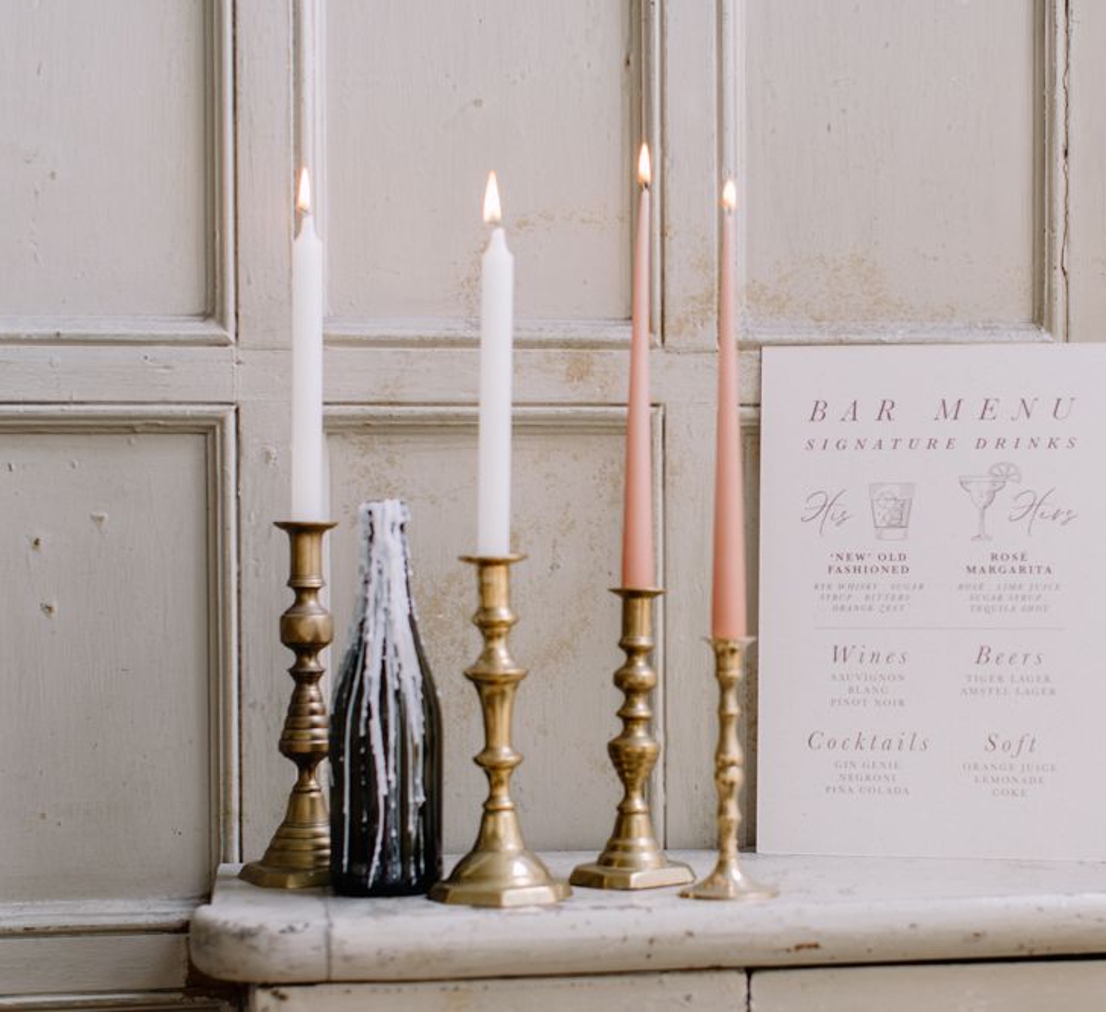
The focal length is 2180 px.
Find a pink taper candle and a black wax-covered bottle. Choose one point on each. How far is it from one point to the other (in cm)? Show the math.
Pink taper candle: at (728, 452), depth ≈ 148.3 cm
Black wax-covered bottle: at (386, 730), depth ≈ 151.8 cm
Gap in the image plane ≈ 30.4 cm
Depth gap = 151.8 - 148.3 = 3.5 cm
Total distance = sqrt(gap in the image plane^2 + depth gap^2) = sqrt(30.4^2 + 3.5^2) = 30.6 cm
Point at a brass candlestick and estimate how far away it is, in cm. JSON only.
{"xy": [302, 727], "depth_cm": 158.9}
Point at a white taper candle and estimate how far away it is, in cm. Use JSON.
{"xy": [495, 386], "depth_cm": 148.7}
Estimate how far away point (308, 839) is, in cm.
158.8
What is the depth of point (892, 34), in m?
1.755
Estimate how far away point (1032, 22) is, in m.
1.761
